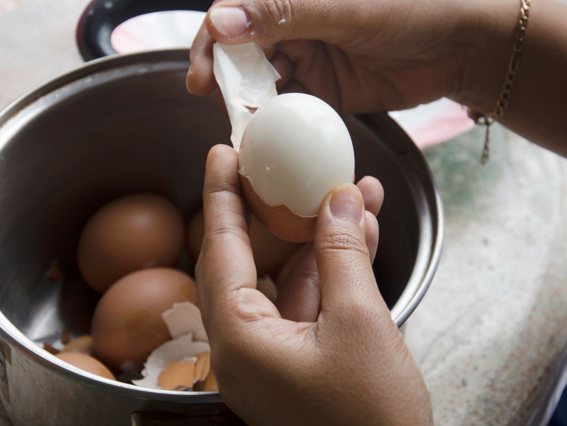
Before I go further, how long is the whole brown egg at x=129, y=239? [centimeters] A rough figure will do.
5
